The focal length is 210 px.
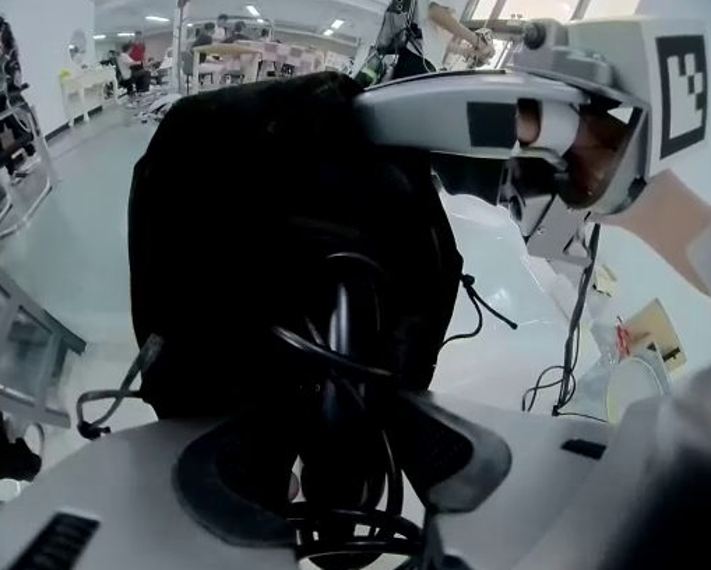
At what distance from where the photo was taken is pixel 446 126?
7.0cm

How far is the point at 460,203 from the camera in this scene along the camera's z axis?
0.409 meters

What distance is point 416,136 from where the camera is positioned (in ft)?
0.253

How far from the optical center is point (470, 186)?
12.9 centimetres

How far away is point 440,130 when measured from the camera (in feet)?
0.236

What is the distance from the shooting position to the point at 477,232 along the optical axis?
368 millimetres
